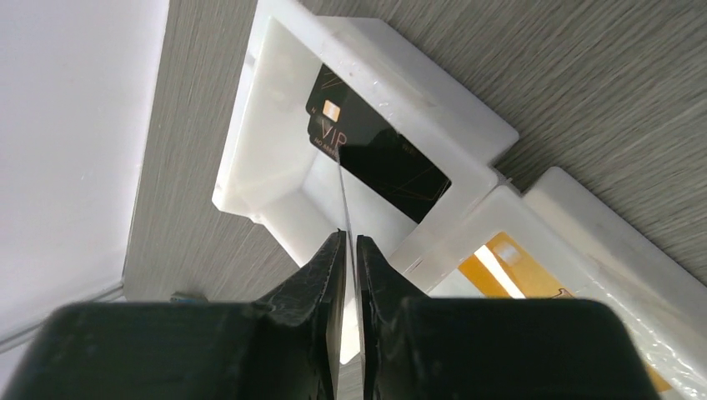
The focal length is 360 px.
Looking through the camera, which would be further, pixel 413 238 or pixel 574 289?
pixel 413 238

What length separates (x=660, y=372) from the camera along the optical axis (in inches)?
3.86

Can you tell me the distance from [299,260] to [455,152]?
16.8 centimetres

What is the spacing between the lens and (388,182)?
0.188 meters

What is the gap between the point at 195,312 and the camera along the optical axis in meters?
0.034

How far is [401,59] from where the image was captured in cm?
16.8

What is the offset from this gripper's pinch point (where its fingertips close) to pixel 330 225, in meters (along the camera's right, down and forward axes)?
(-0.016, 0.002, 0.133)

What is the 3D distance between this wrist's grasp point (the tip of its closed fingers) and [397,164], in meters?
0.053

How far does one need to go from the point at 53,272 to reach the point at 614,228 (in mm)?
835

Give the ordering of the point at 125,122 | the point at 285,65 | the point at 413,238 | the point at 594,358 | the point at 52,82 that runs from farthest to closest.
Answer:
the point at 125,122, the point at 52,82, the point at 285,65, the point at 413,238, the point at 594,358

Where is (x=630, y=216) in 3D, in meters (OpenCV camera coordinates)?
(0.122, 0.007, 0.158)

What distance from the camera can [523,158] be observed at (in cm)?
17.9

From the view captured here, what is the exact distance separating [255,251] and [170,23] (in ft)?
0.774

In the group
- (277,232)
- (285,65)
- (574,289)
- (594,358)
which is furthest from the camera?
(277,232)

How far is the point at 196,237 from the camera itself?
469 millimetres

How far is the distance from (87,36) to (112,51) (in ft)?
0.093

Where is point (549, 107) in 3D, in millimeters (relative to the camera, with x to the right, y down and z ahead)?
(89, -43, 164)

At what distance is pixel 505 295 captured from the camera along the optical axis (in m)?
0.165

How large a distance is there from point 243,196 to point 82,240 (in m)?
0.555

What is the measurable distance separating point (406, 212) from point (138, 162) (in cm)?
47.2

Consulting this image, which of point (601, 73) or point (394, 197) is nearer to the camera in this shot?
point (601, 73)

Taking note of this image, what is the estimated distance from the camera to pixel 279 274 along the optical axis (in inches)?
14.52

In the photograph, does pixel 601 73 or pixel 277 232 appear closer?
pixel 601 73

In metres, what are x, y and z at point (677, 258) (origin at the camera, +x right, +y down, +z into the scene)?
(0.138, 0.025, 0.153)

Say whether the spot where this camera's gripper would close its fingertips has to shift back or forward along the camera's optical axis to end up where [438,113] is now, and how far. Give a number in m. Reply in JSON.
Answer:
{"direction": "back", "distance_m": 0.024}

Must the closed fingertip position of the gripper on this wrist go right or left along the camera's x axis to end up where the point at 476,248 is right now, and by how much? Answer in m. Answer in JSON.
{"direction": "right", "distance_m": 0.044}

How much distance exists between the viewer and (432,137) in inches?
4.72
